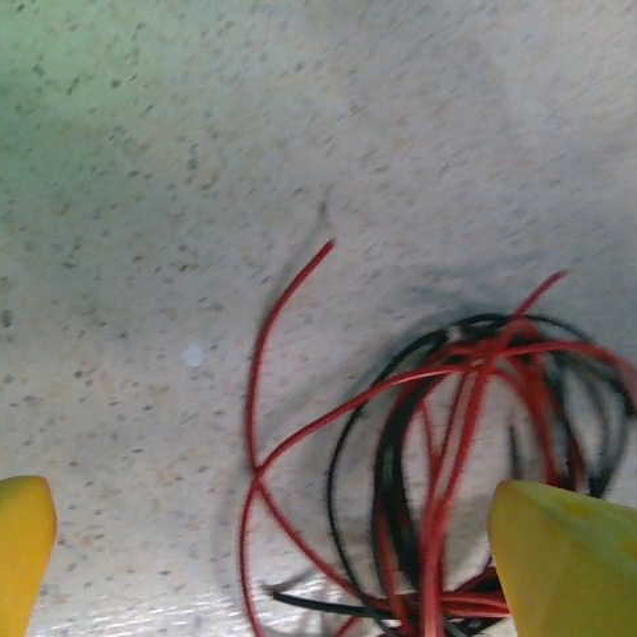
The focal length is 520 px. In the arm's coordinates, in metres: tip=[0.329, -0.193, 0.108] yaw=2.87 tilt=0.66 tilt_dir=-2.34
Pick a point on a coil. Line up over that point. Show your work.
Coil: pixel (475, 351)
Going straight down, the gripper lands at: (178, 438)
Offset right in the image ~ 0.112 m
Offset up in the image ~ 0.031 m
Image right, in the arm's axes = (cos(yaw), sin(yaw)) = (cos(2.87), sin(2.87)) = (-0.963, 0.268)
Image up, in the arm's axes = (-sin(yaw), cos(yaw)) = (-0.268, -0.963)
Move = offset right * image right + offset up * image up = 0.112 * (-0.963, 0.268) + 0.031 * (-0.268, -0.963) = (-0.116, 0.000) m
Goal = tip + move = (0.329, -0.193) + (-0.116, 0.000) = (0.213, -0.193) m
Length of the move = sqrt((-0.116)**2 + 0.000**2) = 0.116 m
Lined up to begin with (within 0.02 m)? 0.116 >= 0.02, so no
